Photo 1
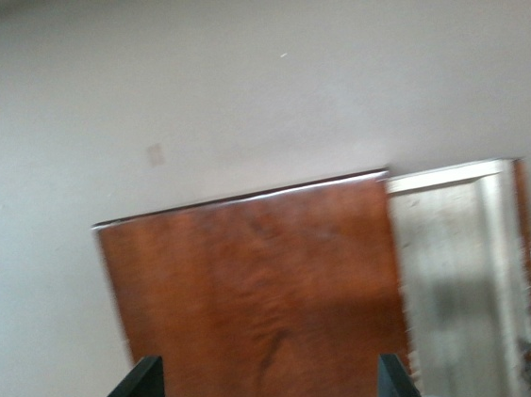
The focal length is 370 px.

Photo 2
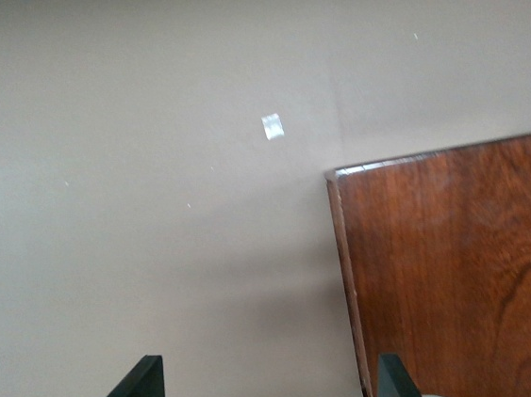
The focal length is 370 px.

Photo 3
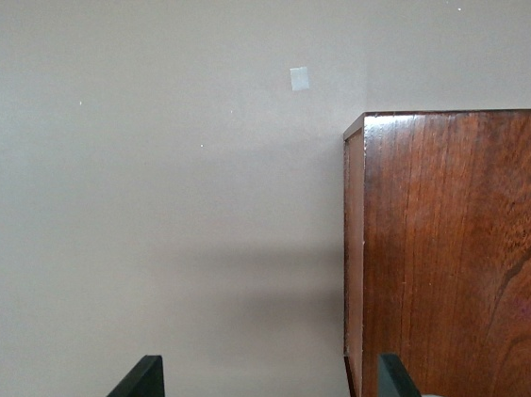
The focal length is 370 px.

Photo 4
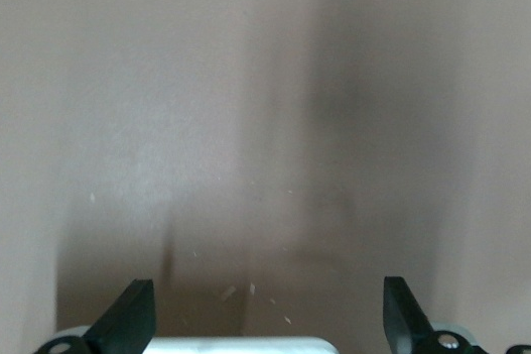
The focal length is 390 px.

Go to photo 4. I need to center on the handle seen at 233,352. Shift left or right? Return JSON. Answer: {"result": "left"}
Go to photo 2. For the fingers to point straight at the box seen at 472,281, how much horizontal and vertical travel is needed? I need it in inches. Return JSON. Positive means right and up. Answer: {"right_in": 7, "up_in": 0}
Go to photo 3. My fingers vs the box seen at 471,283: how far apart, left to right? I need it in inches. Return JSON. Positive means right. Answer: {"right_in": 7}
